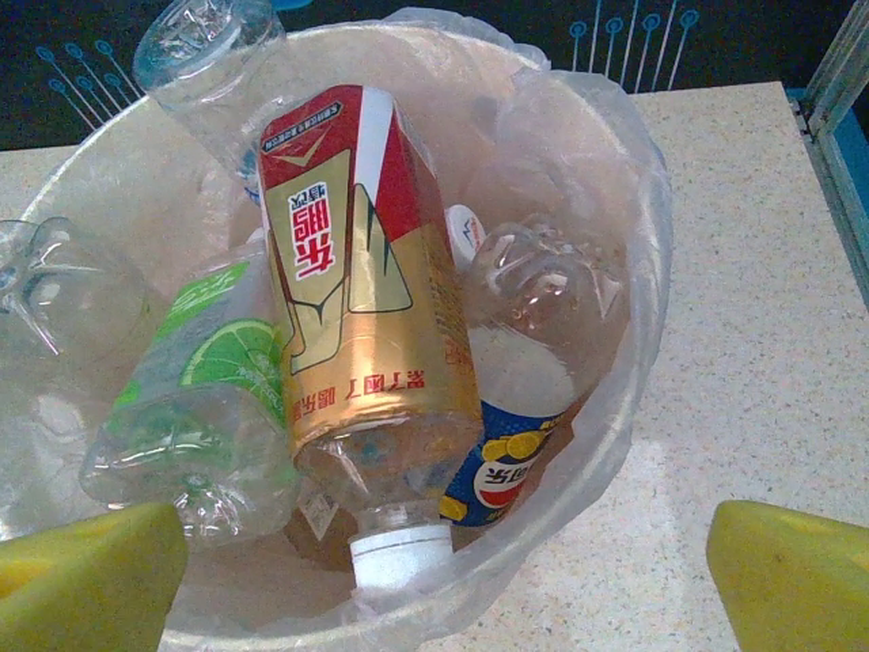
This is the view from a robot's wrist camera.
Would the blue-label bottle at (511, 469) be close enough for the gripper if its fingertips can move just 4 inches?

nope

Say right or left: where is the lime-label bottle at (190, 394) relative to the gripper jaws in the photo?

left

